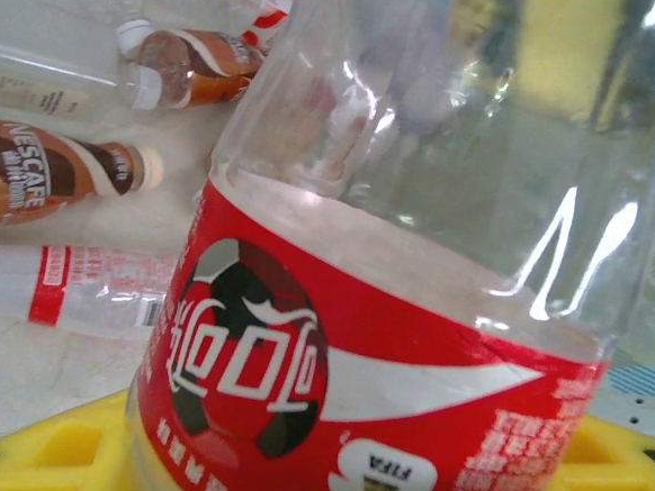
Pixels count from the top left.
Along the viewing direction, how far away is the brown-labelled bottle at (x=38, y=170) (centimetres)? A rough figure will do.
23 cm
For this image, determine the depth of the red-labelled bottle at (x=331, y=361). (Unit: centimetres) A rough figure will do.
5 cm
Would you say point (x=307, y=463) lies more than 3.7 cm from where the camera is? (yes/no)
yes
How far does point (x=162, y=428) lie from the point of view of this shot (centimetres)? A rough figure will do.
6 cm
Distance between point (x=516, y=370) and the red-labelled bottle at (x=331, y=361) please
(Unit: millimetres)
22 mm
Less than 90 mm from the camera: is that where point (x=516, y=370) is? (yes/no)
yes
